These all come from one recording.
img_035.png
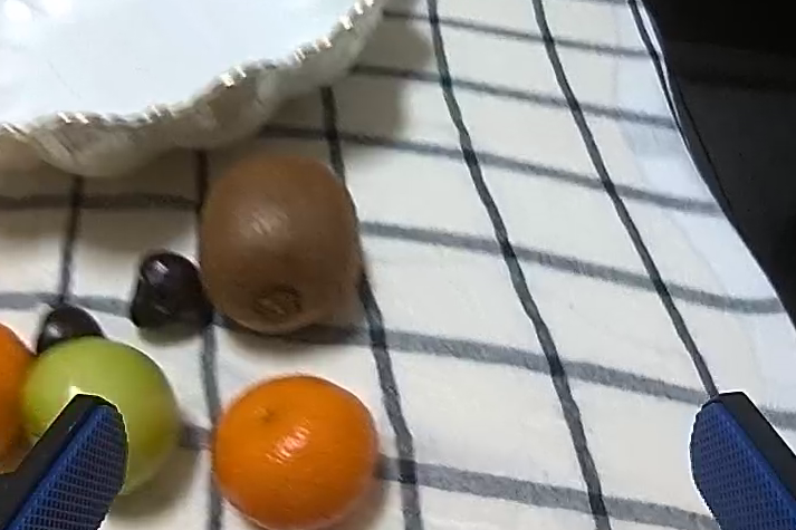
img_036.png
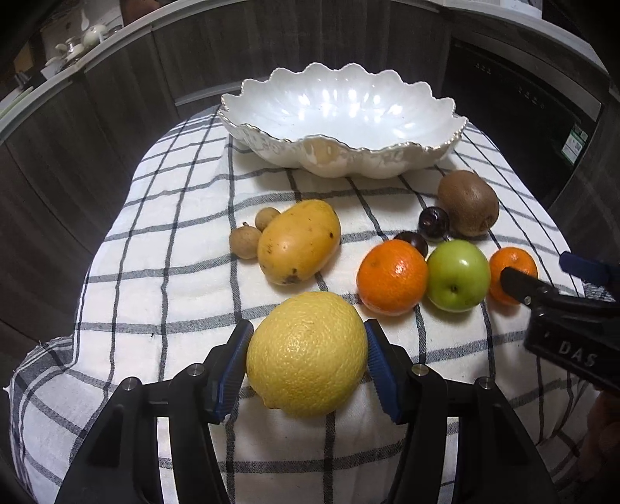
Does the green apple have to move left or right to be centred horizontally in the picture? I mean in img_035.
Right.
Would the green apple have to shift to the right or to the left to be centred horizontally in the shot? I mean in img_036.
Left.
